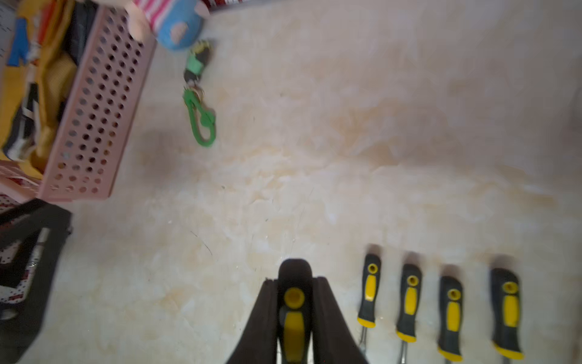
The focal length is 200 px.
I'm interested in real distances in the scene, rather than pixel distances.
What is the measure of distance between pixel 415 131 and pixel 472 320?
6.64 inches

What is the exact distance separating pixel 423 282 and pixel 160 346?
0.336 metres

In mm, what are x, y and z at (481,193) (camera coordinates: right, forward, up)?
(177, 190, -12)

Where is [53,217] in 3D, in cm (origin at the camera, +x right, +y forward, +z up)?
(-18.1, 15.4, -2.7)

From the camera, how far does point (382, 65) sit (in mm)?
238

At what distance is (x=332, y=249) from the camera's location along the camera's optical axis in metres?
0.223

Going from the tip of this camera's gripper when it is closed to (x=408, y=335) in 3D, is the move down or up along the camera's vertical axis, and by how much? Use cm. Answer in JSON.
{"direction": "down", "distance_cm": 7.8}

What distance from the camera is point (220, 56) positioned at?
318mm

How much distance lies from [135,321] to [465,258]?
419mm

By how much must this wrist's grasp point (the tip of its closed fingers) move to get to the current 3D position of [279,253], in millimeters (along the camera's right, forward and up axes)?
(-15, 146, -31)

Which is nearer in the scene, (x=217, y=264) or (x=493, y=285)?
(x=493, y=285)

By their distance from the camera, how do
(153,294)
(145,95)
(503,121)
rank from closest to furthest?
(503,121)
(153,294)
(145,95)

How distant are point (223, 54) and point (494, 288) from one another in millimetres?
408

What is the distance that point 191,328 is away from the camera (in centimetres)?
26.4

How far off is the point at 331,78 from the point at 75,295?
0.518 m

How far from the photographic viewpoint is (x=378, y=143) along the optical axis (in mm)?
226

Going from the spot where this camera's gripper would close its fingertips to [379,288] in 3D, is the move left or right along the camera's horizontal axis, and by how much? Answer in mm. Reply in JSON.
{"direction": "right", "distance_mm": 86}

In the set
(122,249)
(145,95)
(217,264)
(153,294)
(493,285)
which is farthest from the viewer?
(145,95)

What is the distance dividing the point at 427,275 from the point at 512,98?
17.7 centimetres

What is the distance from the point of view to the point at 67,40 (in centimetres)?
30.2

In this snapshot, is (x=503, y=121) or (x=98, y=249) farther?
(x=98, y=249)

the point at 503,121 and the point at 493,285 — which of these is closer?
the point at 493,285

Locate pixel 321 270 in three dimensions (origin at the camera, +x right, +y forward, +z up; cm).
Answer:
(3.3, 22.4, -9.3)

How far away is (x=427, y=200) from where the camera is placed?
203 millimetres

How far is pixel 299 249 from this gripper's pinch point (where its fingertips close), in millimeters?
142

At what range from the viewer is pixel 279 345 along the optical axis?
3.17 inches

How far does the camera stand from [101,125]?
0.318 m
